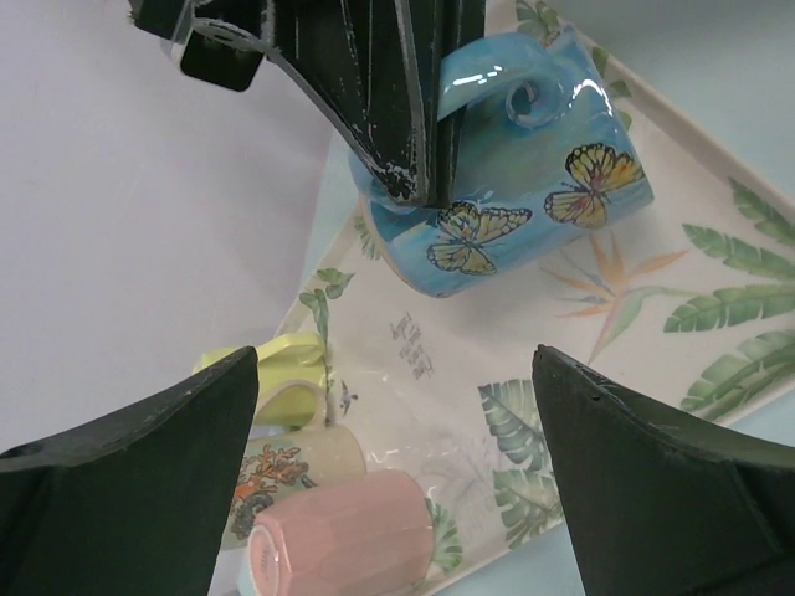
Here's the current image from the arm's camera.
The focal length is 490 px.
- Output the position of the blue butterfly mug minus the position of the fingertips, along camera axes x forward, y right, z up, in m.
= (0.050, 0.052, 0.065)
